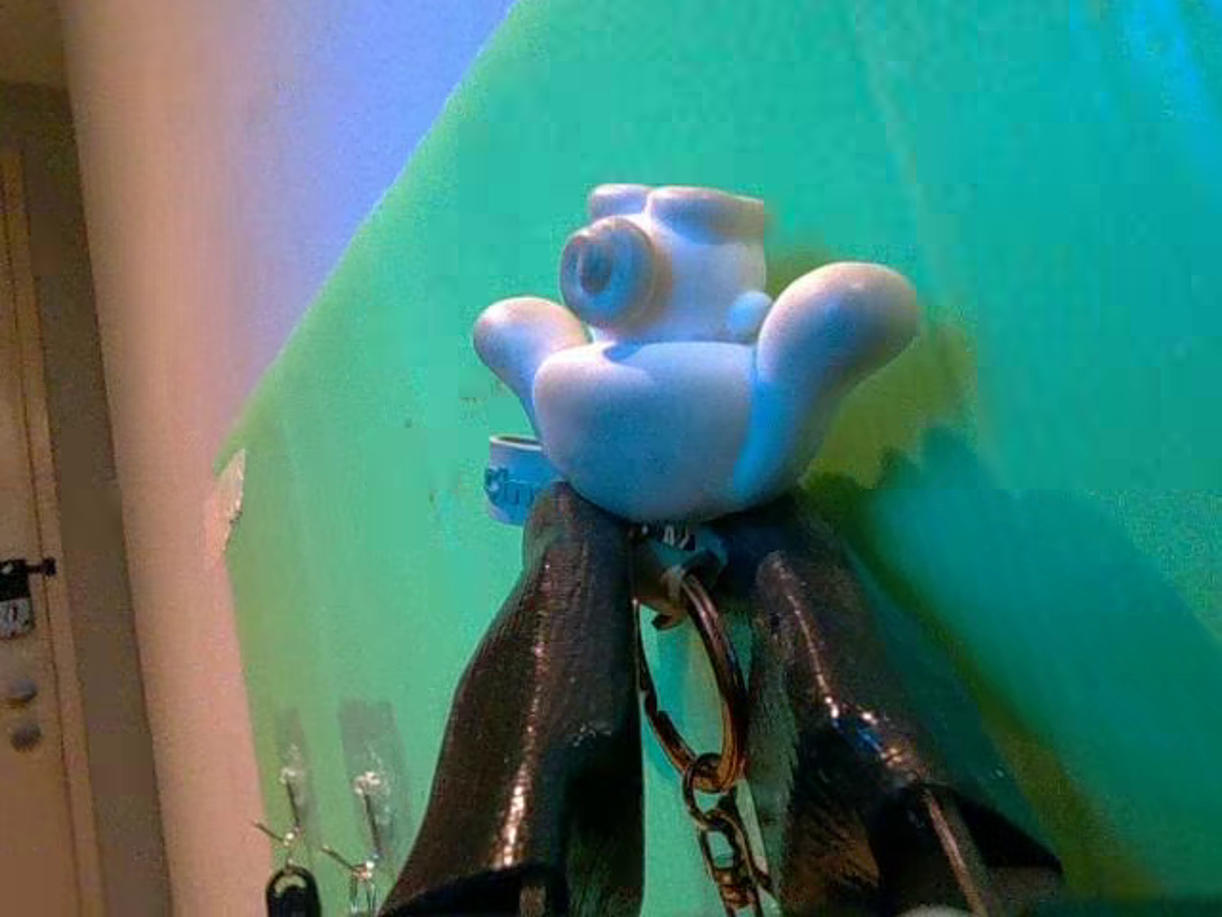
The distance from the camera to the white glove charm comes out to 8.3cm.
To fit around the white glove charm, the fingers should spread 3.6cm.
